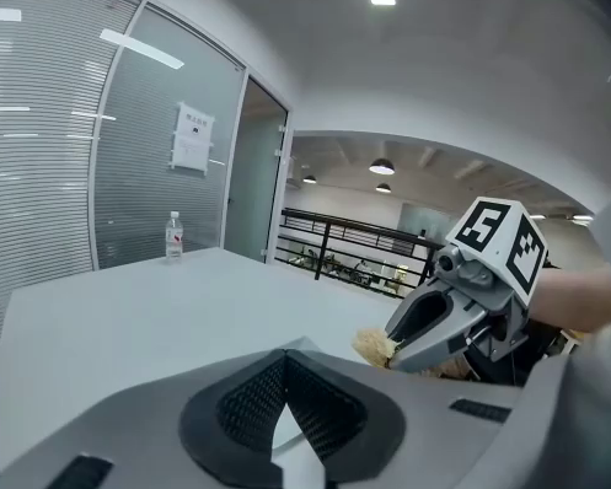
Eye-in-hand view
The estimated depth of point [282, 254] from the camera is 2.93 meters.
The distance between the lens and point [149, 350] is 0.20 meters.
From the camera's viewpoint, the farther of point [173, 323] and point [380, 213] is point [380, 213].
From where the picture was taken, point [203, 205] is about 1.33 meters away.
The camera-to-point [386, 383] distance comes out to 0.06 meters.
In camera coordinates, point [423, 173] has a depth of 3.10 meters.
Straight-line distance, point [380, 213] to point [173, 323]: 3.69 meters.
